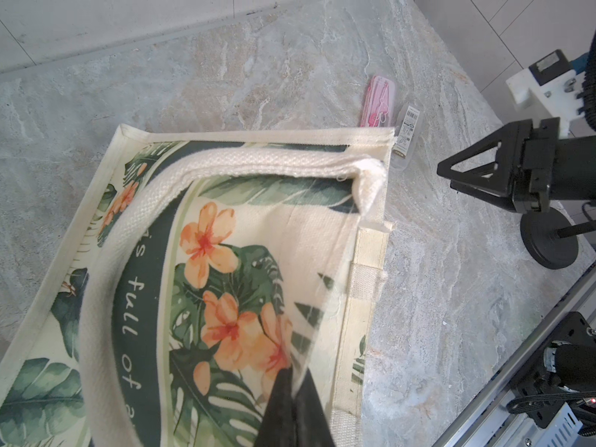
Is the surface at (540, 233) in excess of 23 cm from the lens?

yes

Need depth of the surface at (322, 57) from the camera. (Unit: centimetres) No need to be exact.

Depth: 47 cm.

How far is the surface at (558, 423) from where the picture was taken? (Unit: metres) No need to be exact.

The surface at (558, 423) sits about 0.37 m away.

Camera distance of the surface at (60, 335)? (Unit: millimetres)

Estimated at 247 mm.

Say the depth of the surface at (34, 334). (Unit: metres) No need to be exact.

I'd estimate 0.25 m.

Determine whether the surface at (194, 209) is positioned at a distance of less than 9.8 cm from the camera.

no

